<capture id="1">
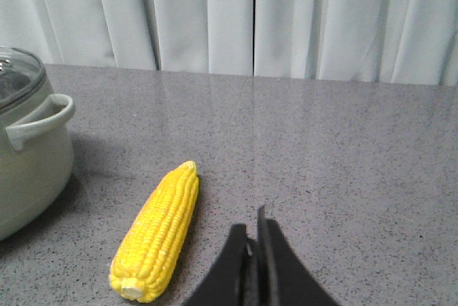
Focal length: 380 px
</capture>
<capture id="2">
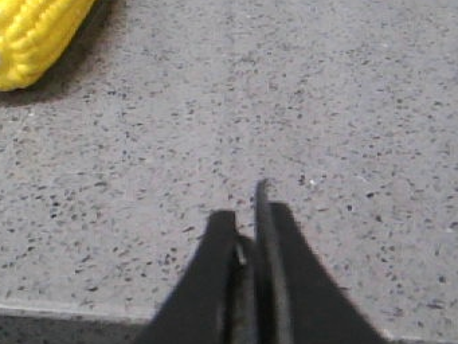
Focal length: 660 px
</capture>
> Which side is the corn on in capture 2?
Left.
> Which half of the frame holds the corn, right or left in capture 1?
Left.
